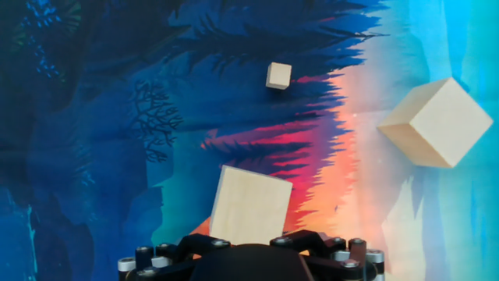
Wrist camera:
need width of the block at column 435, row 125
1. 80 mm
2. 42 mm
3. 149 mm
1.
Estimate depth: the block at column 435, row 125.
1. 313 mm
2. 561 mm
1.
